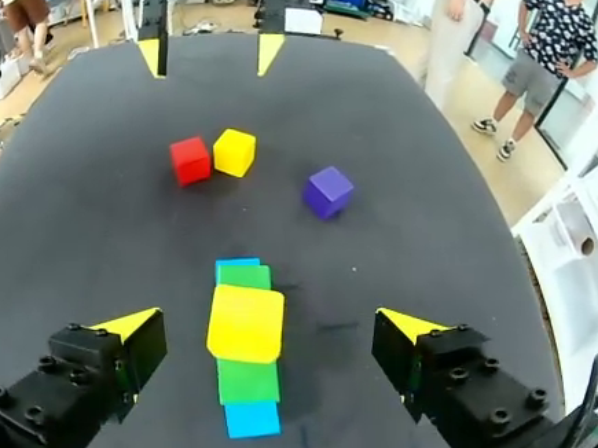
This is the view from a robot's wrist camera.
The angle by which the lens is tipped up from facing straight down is 34°.
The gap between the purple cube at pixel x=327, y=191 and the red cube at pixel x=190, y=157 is 3.5 in.
